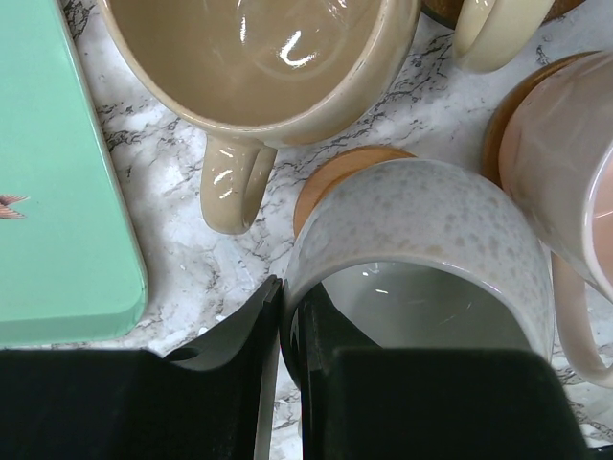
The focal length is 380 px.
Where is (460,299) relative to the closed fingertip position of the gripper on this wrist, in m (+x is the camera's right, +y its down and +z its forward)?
(0.073, 0.010, 0.015)

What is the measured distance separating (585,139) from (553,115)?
2.8cm

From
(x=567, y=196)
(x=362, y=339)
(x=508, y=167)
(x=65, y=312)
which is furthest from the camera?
(x=65, y=312)

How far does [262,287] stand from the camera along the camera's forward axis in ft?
0.408

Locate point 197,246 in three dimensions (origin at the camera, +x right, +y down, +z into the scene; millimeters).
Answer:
(-71, 7, 236)

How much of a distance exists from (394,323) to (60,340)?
9.00 inches

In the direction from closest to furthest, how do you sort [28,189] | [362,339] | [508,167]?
[362,339], [508,167], [28,189]

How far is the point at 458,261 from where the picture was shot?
0.098 meters

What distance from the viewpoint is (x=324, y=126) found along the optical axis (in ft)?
0.387

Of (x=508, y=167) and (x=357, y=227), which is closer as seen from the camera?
(x=357, y=227)

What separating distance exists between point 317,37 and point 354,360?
0.592 ft

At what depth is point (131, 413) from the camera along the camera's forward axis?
32 millimetres

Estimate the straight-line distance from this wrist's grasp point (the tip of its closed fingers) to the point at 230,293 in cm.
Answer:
10.7

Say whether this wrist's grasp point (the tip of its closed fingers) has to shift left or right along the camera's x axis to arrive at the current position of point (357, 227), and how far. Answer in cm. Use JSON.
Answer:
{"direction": "right", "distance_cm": 2.2}

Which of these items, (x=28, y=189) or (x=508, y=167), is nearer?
(x=508, y=167)

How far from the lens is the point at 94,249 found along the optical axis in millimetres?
244

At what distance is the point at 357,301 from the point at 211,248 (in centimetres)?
10.4

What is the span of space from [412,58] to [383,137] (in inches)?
1.56

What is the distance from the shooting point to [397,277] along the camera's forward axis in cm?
18.5

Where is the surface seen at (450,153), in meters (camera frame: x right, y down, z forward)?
(0.074, -0.043, 0.196)

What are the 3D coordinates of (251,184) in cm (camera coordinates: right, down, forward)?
(-2.1, -1.8, 13.7)

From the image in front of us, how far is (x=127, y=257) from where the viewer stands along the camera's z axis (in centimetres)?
24.2

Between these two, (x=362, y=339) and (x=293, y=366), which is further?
(x=293, y=366)

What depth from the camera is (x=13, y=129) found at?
0.221 m

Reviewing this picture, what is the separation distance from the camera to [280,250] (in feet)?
0.751

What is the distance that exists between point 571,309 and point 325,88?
154 mm

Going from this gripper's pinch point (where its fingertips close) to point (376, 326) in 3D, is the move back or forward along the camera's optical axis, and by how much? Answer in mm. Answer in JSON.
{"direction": "forward", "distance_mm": 26}
